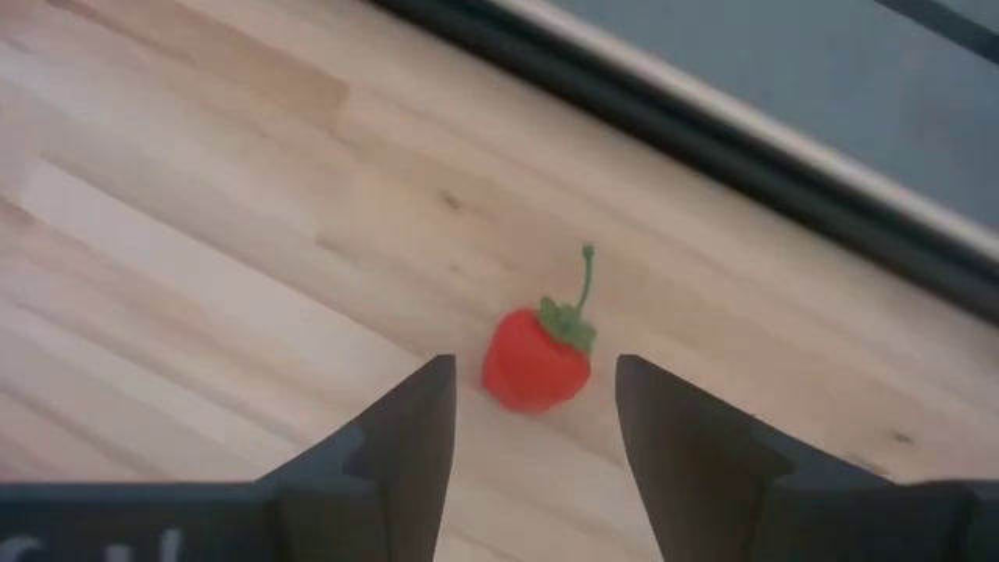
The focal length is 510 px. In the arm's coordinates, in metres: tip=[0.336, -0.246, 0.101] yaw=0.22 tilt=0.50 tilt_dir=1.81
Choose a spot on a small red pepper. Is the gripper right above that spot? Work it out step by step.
Small red pepper: at (536, 367)
Going straight down, the gripper lands at: (526, 363)
Error right in the image ≈ 0.004 m
Error up in the image ≈ -0.002 m
Image right, in the arm's axes = (cos(yaw), sin(yaw)) = (cos(0.22), sin(0.22)) = (0.976, 0.218)
Image up, in the arm's axes = (-sin(yaw), cos(yaw)) = (-0.218, 0.976)
Move = error right × image right + error up × image up = 0.004 × (0.976, 0.218) + (-0.002) × (-0.218, 0.976) = (0.004, -0.001) m
Target = tip + move = (0.336, -0.246) + (0.004, -0.001) = (0.340, -0.247) m
Distance to move = √(0.004² + (-0.001)²) = 0.004 m
Lined up (within 0.02 m)? 0.004 < 0.02, so yes
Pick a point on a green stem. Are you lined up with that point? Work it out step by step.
Green stem: at (587, 248)
Going straight down, the gripper lands at: (526, 363)
Error right in the image ≈ 0.028 m
Error up in the image ≈ 0.049 m
Image right, in the arm's axes = (cos(yaw), sin(yaw)) = (cos(0.22), sin(0.22)) = (0.976, 0.218)
Image up, in the arm's axes = (-sin(yaw), cos(yaw)) = (-0.218, 0.976)
Move = error right × image right + error up × image up = 0.028 × (0.976, 0.218) + 0.049 × (-0.218, 0.976) = (0.017, 0.054) m
Target = tip + move = (0.336, -0.246) + (0.017, 0.054) = (0.353, -0.192) m
Distance to move = √(0.017² + 0.054²) = 0.057 m
Lined up (within 0.02 m)? 0.057 ≥ 0.02, so no
